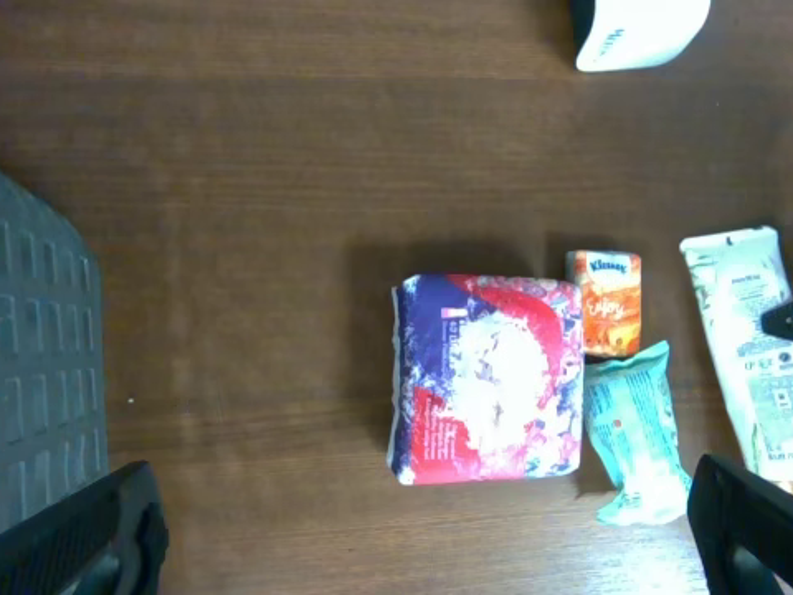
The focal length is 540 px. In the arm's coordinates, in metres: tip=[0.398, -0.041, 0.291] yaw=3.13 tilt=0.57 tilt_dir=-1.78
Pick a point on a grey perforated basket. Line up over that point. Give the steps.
Grey perforated basket: at (4, 448)
Spot straight below the gripper: (376, 387)
Offset right in the image ≈ -0.167 m
Offset up in the image ≈ -0.020 m
Image right, in the arm's axes = (cos(yaw), sin(yaw)) = (cos(3.13), sin(3.13)) = (-1.000, 0.012)
Image up, in the arm's axes = (-sin(yaw), cos(yaw)) = (-0.012, -1.000)
Move = offset right · image right + offset up · image up = -0.167 · (-1.000, 0.012) + (-0.020) · (-0.012, -1.000) = (0.167, 0.018) m
New position = tip + move = (0.398, -0.041) + (0.167, 0.018) = (0.565, -0.023) m
Distance to move = √(0.167² + 0.018²) = 0.168 m
Already lined up (within 0.02 m)? 0.168 ≥ 0.02, so no
